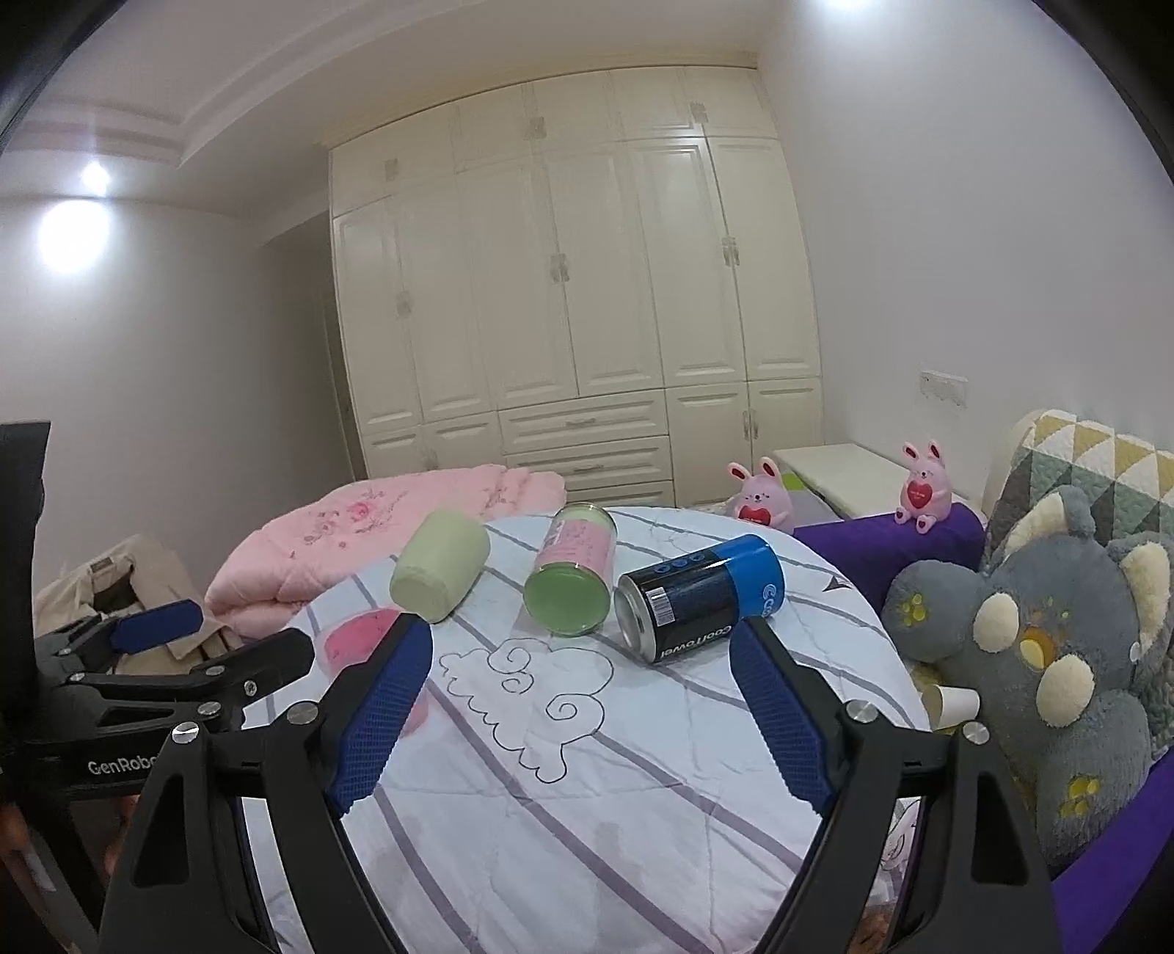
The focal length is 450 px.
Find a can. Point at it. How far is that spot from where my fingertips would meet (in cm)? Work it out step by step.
Where the fingertips would meet: pixel (583, 627), depth: about 12.9 cm
Can: pixel (679, 604), depth: about 27.8 cm
Forward = object depth - fingertip depth = 27.8 - 12.9 = 14.9 cm
Right of the fingertips: about 6.2 cm
Down from the fingertips: about 2.8 cm
Total distance = sqrt(forward^2 + right^2 + down^2) = sqrt(14.9^2 + 6.2^2 + 2.8^2) = 16.4 cm
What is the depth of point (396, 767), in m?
0.218
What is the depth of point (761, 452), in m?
2.066
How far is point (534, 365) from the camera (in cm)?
203.9
